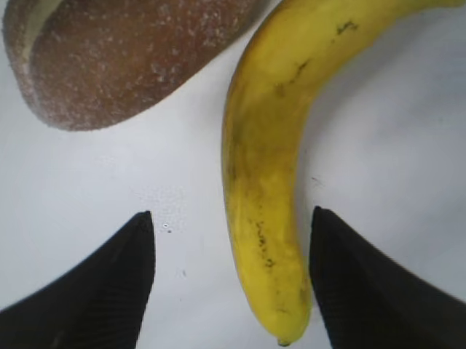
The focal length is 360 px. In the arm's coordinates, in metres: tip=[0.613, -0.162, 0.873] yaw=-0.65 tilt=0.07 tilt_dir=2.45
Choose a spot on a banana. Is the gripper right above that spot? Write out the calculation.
Banana: at (266, 145)
Where the gripper would land: (235, 185)
Offset right in the picture ≈ 0.013 m
Offset up in the picture ≈ 0.019 m
Picture right, in the arm's axes = (cos(yaw), sin(yaw)) = (cos(-0.65), sin(-0.65)) = (0.796, -0.605)
Picture up, in the arm's axes = (-sin(yaw), cos(yaw)) = (0.605, 0.796)
Move = offset right × picture right + offset up × picture up = 0.013 × (0.796, -0.605) + 0.019 × (0.605, 0.796) = (0.022, 0.007) m
Goal = tip + move = (0.613, -0.162) + (0.022, 0.007) = (0.635, -0.155) m
Length of the move = √(0.022² + 0.007²) = 0.023 m
Lined up (within 0.02 m)? 0.023 ≥ 0.02, so no
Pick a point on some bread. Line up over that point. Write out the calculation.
Bread: at (130, 51)
Where the gripper would land: (235, 185)
Offset right in the picture ≈ -0.033 m
Offset up in the picture ≈ 0.058 m
Picture right, in the arm's axes = (cos(yaw), sin(yaw)) = (cos(-0.65), sin(-0.65)) = (0.796, -0.605)
Picture up, in the arm's axes = (-sin(yaw), cos(yaw)) = (0.605, 0.796)
Move = offset right × picture right + offset up × picture up = -0.033 × (0.796, -0.605) + 0.058 × (0.605, 0.796) = (0.009, 0.066) m
Goal = tip + move = (0.613, -0.162) + (0.009, 0.066) = (0.622, -0.096) m
Length of the move = √(0.009² + 0.066²) = 0.067 m
Lined up already (within 0.02 m)? 0.067 ≥ 0.02, so no
